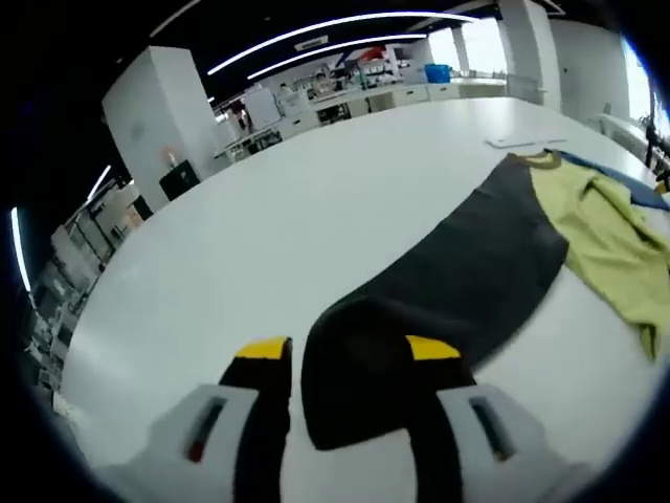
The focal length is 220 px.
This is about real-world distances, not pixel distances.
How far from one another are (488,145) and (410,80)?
2684 millimetres

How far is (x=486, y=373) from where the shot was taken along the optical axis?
10.4 cm

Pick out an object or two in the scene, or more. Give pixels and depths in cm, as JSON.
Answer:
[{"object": "white table", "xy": [262, 241], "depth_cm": 29.5}]

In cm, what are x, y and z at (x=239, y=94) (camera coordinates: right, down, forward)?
(-282.6, -406.0, 439.2)

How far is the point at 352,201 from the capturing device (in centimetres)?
30.1

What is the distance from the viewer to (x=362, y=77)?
174.80 inches

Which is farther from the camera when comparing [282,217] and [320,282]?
[282,217]

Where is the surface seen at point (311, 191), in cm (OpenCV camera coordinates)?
(-5.7, -9.4, 36.6)

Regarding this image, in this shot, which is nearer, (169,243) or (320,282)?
(320,282)

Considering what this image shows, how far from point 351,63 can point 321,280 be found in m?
6.529

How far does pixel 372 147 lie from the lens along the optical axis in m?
0.451

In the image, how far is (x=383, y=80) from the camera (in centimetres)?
444.1

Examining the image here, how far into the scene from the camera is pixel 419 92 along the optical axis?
5.864ft

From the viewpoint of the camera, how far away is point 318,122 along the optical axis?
6.431 ft

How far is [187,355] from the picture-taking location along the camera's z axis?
17.7cm

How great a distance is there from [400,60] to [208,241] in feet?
18.236

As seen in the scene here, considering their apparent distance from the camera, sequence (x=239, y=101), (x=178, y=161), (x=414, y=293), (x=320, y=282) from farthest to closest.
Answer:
1. (x=239, y=101)
2. (x=178, y=161)
3. (x=320, y=282)
4. (x=414, y=293)

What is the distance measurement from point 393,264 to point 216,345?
19.4 centimetres
